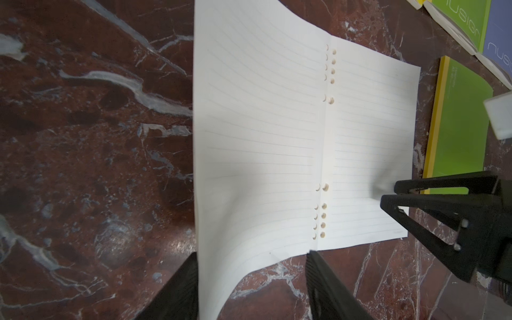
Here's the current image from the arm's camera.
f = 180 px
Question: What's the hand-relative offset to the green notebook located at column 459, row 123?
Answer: Right by 31.0 centimeters; up by 1.1 centimeters; forward by 20.2 centimeters

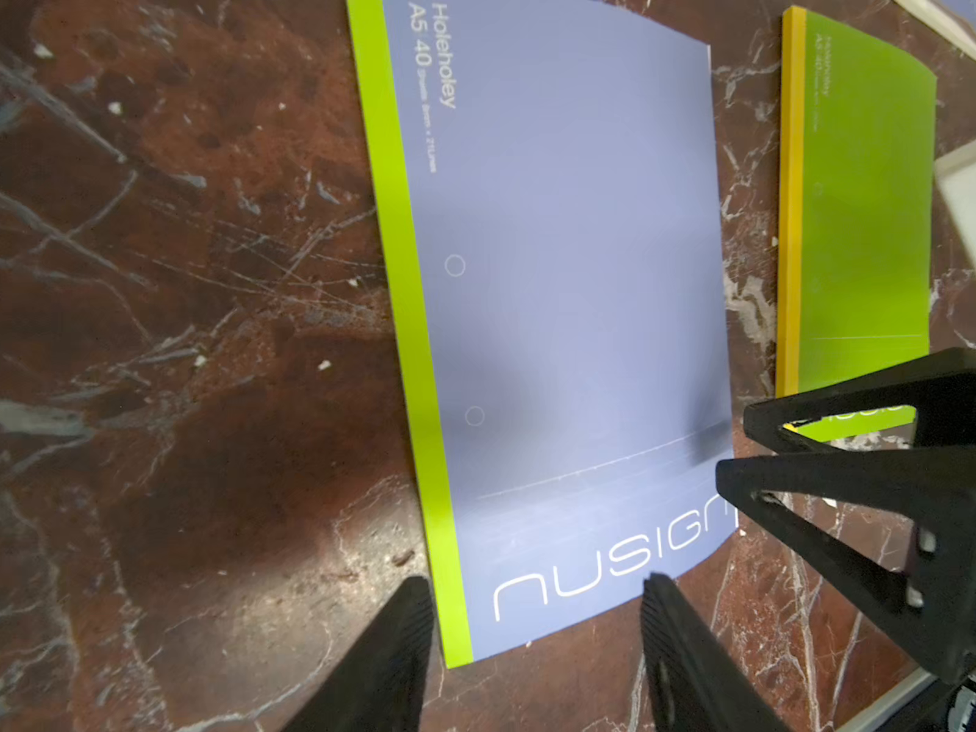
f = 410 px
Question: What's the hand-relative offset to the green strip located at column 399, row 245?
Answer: Left by 4.5 centimeters; up by 6.0 centimeters; forward by 7.3 centimeters

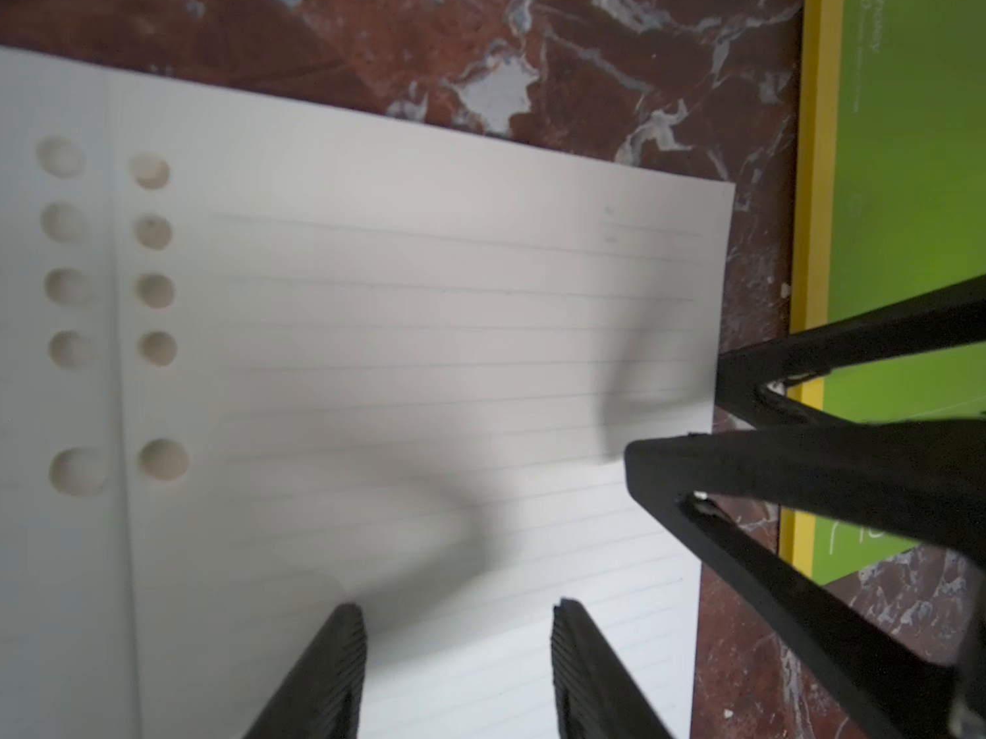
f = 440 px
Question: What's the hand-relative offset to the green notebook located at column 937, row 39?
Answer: Right by 17.5 centimeters; up by 11.7 centimeters; forward by 13.3 centimeters

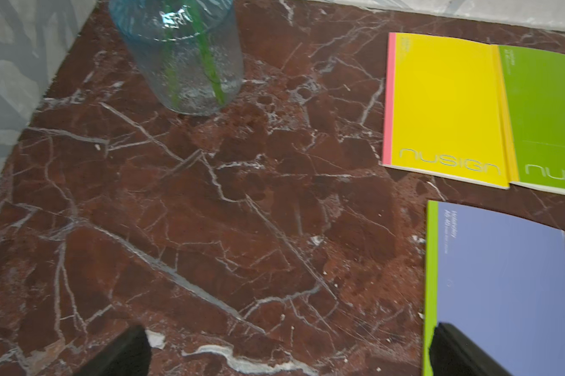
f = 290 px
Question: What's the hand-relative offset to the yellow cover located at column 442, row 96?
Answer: Right by 20.6 centimeters; up by 0.6 centimeters; forward by 32.5 centimeters

